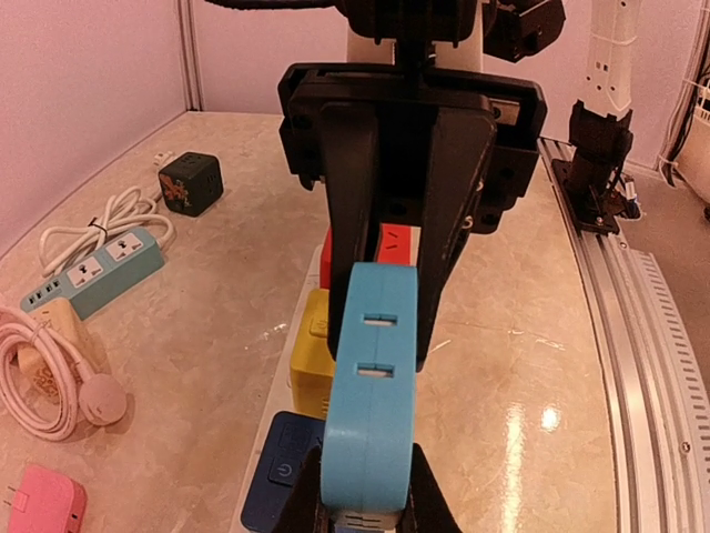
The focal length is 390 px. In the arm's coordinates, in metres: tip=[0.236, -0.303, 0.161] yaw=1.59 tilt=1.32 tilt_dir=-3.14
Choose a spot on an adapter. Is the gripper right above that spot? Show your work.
Adapter: pixel (50, 500)
Spot straight below the gripper: (360, 461)
Error right in the picture ≈ -0.205 m
Error up in the picture ≈ -0.006 m
Picture right, in the arm's axes = (cos(yaw), sin(yaw)) = (cos(1.59), sin(1.59)) = (-0.019, 1.000)
Picture up, in the arm's axes = (-sin(yaw), cos(yaw)) = (-1.000, -0.019)
Move = error right × picture right + error up × picture up = -0.205 × (-0.019, 1.000) + (-0.006) × (-1.000, -0.019) = (0.010, -0.205) m
Goal = tip + move = (0.236, -0.303) + (0.010, -0.205) = (0.246, -0.508) m
Distance to move = √(0.010² + (-0.205)²) = 0.205 m
Lined up (within 0.02 m)? 0.205 ≥ 0.02, so no
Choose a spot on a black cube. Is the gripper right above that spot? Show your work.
Black cube: pixel (191, 182)
Spot straight below the gripper: (360, 461)
Error right in the picture ≈ -0.182 m
Error up in the picture ≈ 0.339 m
Picture right, in the arm's axes = (cos(yaw), sin(yaw)) = (cos(1.59), sin(1.59)) = (-0.019, 1.000)
Picture up, in the arm's axes = (-sin(yaw), cos(yaw)) = (-1.000, -0.019)
Move = error right × picture right + error up × picture up = -0.182 × (-0.019, 1.000) + 0.339 × (-1.000, -0.019) = (-0.336, -0.188) m
Goal = tip + move = (0.236, -0.303) + (-0.336, -0.188) = (-0.100, -0.491) m
Distance to move = √((-0.336)² + (-0.188)²) = 0.385 m
Lined up (within 0.02 m)? 0.385 ≥ 0.02, so no
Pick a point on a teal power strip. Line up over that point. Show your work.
Teal power strip: pixel (97, 280)
Spot straight below the gripper: (360, 461)
Error right in the picture ≈ -0.240 m
Error up in the picture ≈ 0.195 m
Picture right, in the arm's axes = (cos(yaw), sin(yaw)) = (cos(1.59), sin(1.59)) = (-0.019, 1.000)
Picture up, in the arm's axes = (-sin(yaw), cos(yaw)) = (-1.000, -0.019)
Move = error right × picture right + error up × picture up = -0.240 × (-0.019, 1.000) + 0.195 × (-1.000, -0.019) = (-0.190, -0.244) m
Goal = tip + move = (0.236, -0.303) + (-0.190, -0.244) = (0.046, -0.547) m
Distance to move = √((-0.190)² + (-0.244)²) = 0.309 m
Lined up before moving (within 0.02 m)? 0.309 ≥ 0.02, so no
